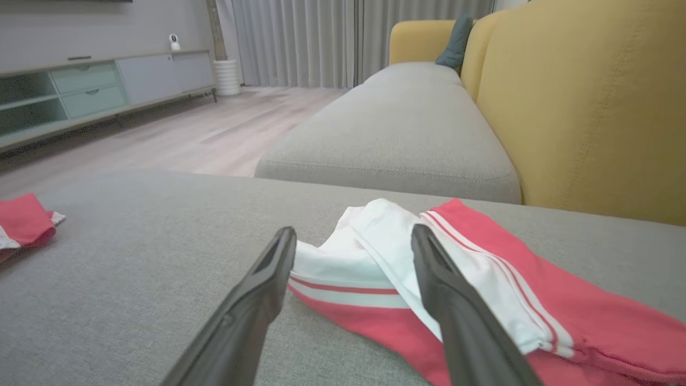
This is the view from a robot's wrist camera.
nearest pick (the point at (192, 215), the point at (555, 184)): the point at (192, 215)
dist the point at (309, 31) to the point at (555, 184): 371.0 centimetres
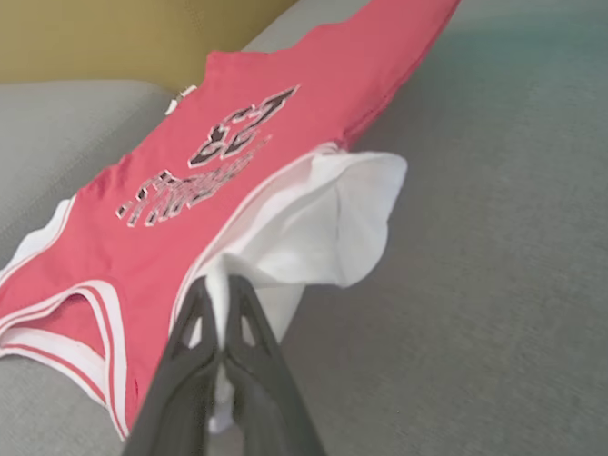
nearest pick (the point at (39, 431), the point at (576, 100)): the point at (39, 431)
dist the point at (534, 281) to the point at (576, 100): 16.4 centimetres
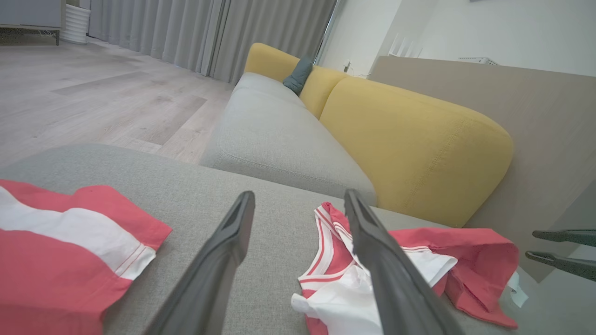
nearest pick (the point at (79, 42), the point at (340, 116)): the point at (340, 116)
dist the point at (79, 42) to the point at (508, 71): 367.7 centimetres
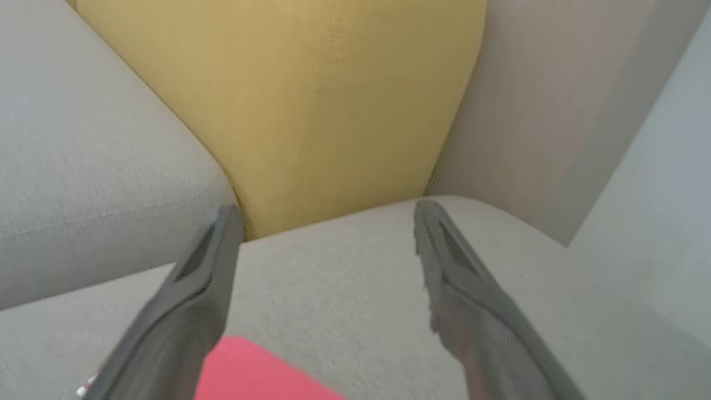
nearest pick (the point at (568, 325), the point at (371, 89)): the point at (568, 325)
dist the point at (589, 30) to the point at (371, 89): 29.7 centimetres
